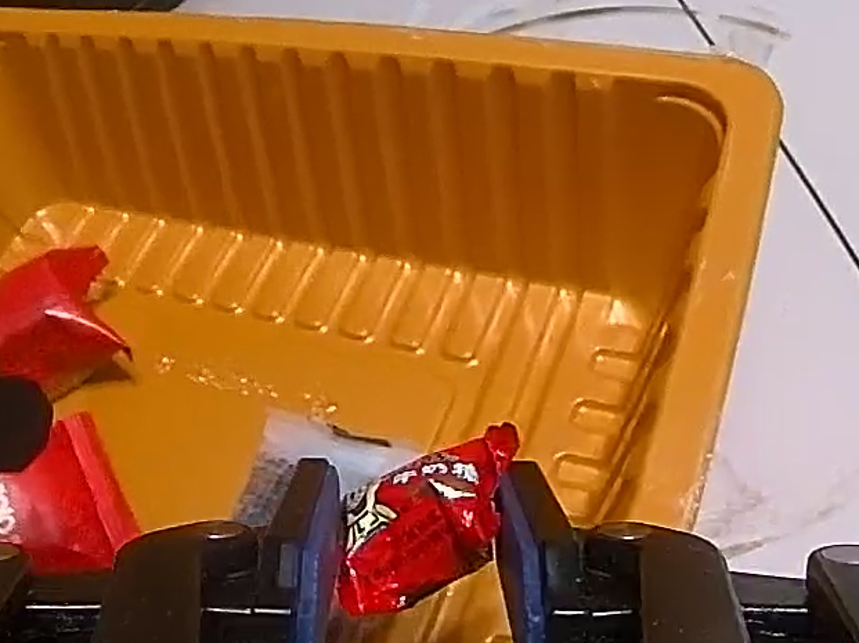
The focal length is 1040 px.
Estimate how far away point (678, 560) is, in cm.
9.2
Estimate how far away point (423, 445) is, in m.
0.261
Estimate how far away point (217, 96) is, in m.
0.297
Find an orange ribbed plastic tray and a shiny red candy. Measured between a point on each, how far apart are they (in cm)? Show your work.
Orange ribbed plastic tray: at (560, 109), depth ~ 25.3 cm
Shiny red candy: at (422, 519), depth ~ 13.7 cm
Difference across the image ~ 7.8 cm
Depth difference = 25.3 - 13.7 = 11.6 cm
Total distance = sqrt(difference across the image**2 + depth difference**2) = sqrt(7.8**2 + 11.6**2) = 14.0 cm
